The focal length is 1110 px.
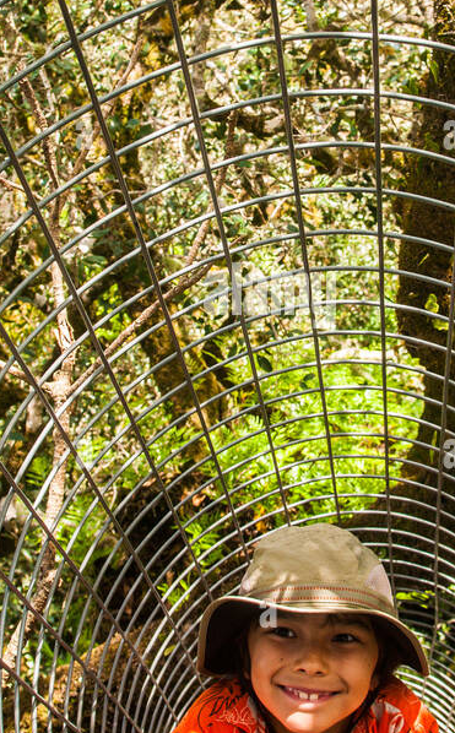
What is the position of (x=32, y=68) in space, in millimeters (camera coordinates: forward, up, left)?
(1407, 376, 245)

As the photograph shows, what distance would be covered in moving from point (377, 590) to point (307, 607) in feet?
0.45

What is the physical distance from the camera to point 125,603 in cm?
215

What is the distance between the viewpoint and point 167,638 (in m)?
2.64

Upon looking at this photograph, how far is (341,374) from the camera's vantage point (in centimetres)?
364

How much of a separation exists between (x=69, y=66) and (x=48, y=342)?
0.85 m

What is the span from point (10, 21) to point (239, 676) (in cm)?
213

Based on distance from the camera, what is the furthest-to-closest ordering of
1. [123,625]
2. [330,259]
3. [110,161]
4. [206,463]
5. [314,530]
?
1. [330,259]
2. [123,625]
3. [206,463]
4. [314,530]
5. [110,161]

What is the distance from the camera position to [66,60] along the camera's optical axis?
326 centimetres

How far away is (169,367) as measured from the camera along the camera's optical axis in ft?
10.8

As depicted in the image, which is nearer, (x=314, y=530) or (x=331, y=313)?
(x=314, y=530)

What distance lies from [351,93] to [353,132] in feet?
6.76

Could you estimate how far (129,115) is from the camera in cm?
312

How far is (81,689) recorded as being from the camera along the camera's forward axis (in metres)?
2.15

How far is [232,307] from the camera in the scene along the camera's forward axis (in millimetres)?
2574

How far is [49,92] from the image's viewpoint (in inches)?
116

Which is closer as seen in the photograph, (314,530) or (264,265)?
(314,530)

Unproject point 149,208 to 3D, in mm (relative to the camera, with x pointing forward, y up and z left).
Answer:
(3391, 479, 237)

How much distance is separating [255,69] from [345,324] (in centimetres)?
112

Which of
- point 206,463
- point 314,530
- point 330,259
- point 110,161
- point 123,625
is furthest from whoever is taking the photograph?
point 330,259

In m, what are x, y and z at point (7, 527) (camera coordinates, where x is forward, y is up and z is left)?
(3.60, -0.51, 0.70)

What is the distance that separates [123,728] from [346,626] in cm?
98

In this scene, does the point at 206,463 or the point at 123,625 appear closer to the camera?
the point at 206,463
